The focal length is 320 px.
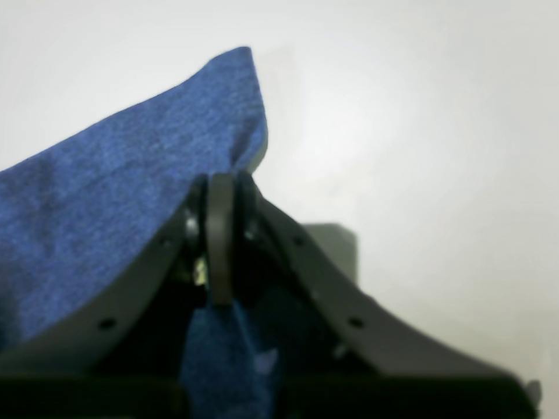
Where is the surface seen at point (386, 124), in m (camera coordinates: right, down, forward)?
(0.039, -0.031, 0.120)

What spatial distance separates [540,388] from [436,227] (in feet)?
0.209

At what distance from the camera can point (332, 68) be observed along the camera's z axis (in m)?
0.122

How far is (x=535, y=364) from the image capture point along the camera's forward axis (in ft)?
0.377

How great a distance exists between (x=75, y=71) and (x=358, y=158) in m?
0.128

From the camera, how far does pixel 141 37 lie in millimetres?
131

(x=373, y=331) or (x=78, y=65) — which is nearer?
(x=373, y=331)

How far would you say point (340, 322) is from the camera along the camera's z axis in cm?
6.2

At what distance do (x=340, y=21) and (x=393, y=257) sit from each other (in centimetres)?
8.9

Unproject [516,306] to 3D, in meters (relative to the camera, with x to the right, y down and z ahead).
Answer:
(0.080, 0.033, 0.115)

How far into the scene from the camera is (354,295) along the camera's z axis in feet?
0.231

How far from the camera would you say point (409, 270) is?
0.388 ft

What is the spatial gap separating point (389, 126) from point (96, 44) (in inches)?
5.05

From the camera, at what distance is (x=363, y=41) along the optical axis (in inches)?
4.75

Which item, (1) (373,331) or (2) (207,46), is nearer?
(1) (373,331)

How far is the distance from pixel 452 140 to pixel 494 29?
0.040 m

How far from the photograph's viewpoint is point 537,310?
0.114 m

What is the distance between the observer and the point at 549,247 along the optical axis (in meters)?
0.114

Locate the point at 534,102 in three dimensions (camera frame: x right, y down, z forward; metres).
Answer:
(0.086, -0.037, 0.116)

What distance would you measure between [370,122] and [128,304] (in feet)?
0.329
